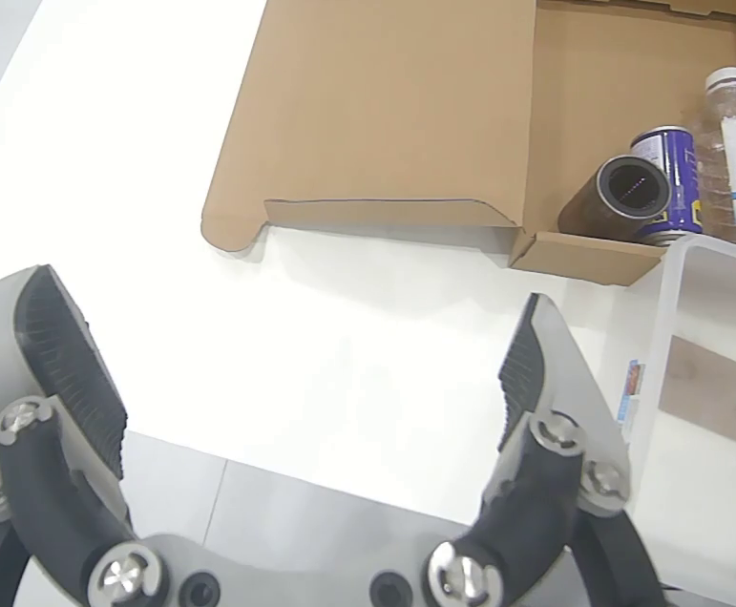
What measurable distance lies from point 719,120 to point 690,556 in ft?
1.08

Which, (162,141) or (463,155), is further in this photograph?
(162,141)

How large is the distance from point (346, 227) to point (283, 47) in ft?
0.69

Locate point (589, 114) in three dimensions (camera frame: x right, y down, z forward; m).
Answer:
(0.200, -0.172, 0.431)

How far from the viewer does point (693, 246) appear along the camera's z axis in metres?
0.30

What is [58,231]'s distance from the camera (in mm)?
403

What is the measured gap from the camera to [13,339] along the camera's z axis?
3.17 inches

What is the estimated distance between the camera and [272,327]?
38.3 centimetres

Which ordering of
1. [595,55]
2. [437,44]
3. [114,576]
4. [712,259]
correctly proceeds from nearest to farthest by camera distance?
[114,576]
[712,259]
[437,44]
[595,55]

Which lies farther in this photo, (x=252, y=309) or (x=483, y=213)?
(x=252, y=309)

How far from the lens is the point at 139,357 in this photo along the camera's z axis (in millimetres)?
375

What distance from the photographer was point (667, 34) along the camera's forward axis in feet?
1.49

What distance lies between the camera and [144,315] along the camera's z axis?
1.258ft

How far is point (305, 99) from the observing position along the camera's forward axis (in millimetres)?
418

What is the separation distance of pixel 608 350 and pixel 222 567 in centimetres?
37.9

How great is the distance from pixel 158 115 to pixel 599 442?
481 mm

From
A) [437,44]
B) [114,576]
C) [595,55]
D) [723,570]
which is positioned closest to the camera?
[114,576]

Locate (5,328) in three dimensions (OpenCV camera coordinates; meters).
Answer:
(-0.072, 0.006, 0.081)

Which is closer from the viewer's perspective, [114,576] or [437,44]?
[114,576]

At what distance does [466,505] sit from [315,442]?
118mm

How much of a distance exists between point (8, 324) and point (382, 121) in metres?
0.36

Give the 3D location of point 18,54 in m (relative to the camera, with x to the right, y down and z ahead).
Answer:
(-0.414, -0.297, 0.459)

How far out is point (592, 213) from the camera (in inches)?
13.95
